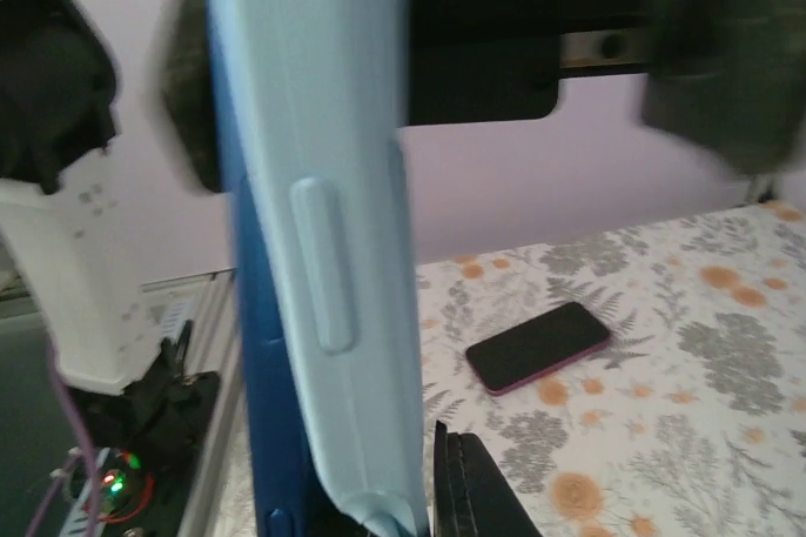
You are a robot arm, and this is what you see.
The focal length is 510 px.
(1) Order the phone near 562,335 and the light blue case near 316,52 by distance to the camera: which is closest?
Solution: the light blue case
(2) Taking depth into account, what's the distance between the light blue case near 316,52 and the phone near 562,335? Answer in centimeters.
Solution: 52.5 cm
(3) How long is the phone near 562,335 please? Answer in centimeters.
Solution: 14.7 cm
